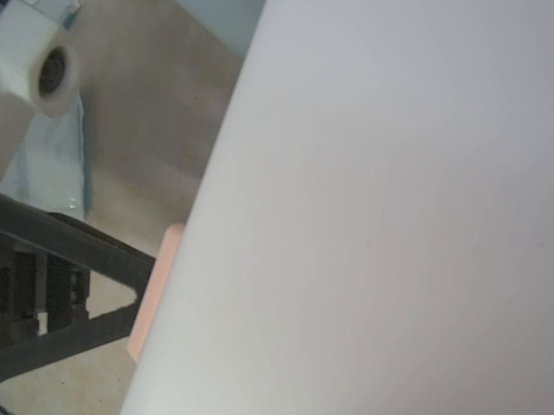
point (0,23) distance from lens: 16.6 centimetres.
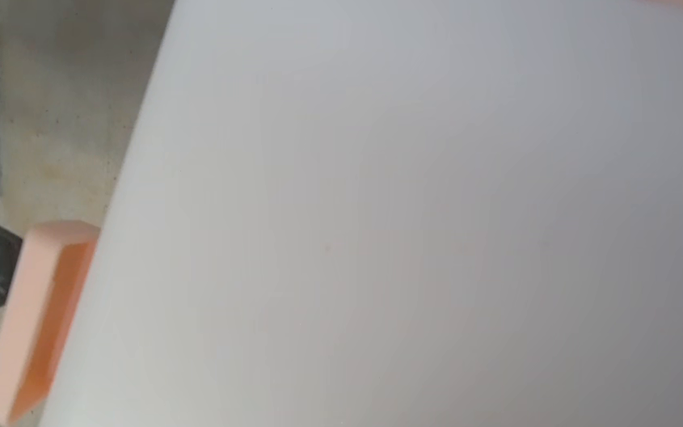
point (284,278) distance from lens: 9.1 centimetres.
